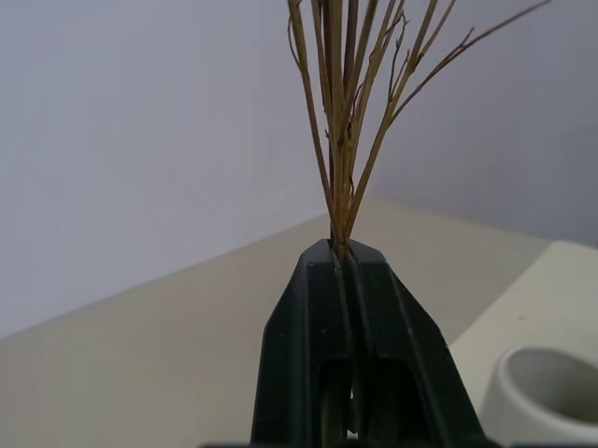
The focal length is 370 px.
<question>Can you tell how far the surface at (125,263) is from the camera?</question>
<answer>537 millimeters</answer>
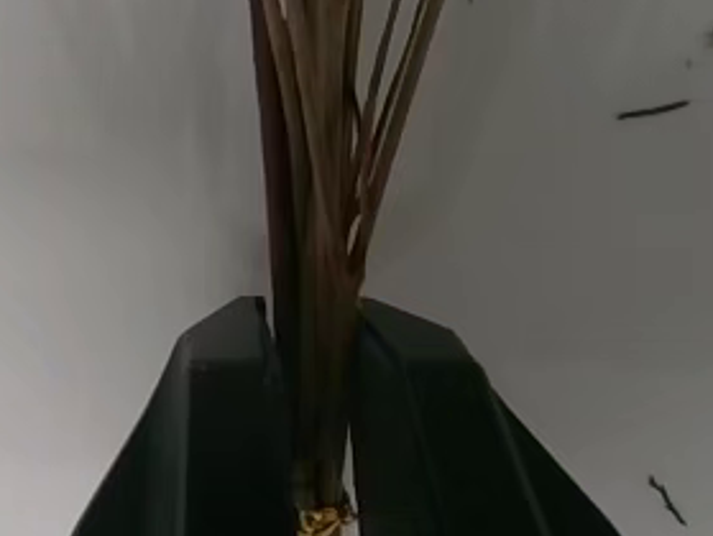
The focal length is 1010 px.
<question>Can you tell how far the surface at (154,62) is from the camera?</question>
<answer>110 millimeters</answer>
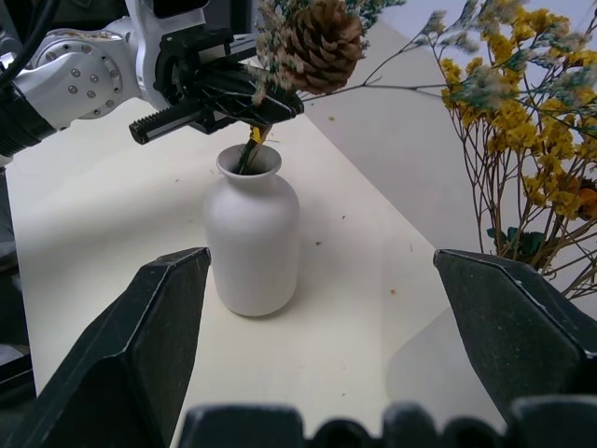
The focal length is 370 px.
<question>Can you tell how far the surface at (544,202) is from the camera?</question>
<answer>170 millimeters</answer>
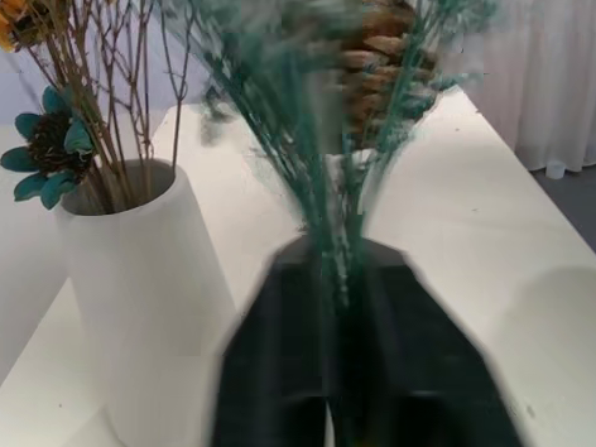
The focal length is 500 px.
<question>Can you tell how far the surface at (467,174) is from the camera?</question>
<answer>459 millimeters</answer>
